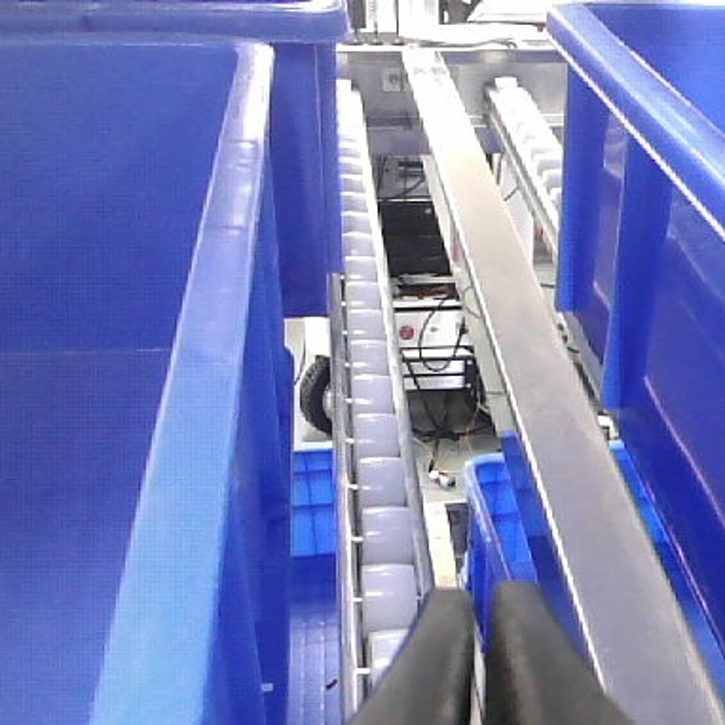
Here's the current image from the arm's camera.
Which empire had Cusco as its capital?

The Inca Empire

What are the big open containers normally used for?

They are normally used for storing and carrying items.

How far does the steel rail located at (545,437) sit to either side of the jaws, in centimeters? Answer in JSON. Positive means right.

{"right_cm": 2.8}

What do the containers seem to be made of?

Blue plastic

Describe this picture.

A gripper with two dark fingers points down between large blue bins, over a metal rack with rows of pale rollers and with cables and equipment below.

